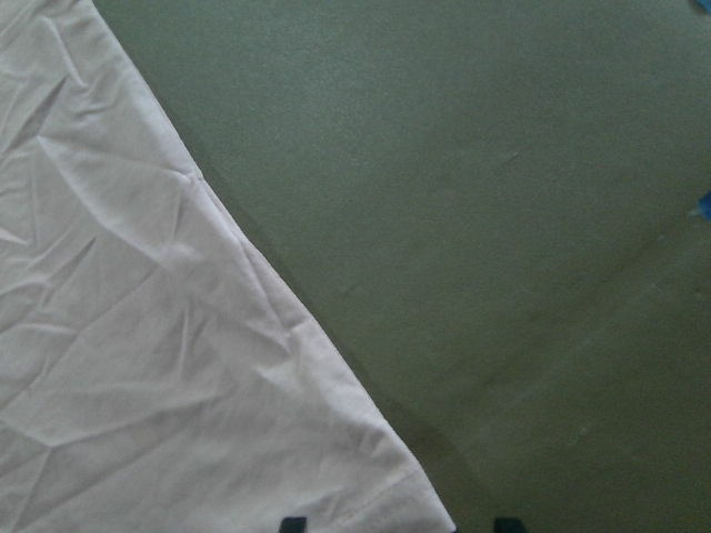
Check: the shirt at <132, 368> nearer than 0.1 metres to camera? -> No.
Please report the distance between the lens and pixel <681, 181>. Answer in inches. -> Maybe 7 inches.
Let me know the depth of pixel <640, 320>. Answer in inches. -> The depth is 6 inches.
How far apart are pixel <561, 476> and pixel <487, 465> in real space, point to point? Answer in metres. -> Close to 0.02 metres.
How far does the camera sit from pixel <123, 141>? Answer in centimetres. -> Approximately 20 centimetres.
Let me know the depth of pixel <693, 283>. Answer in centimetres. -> The camera is 16 centimetres from pixel <693, 283>.
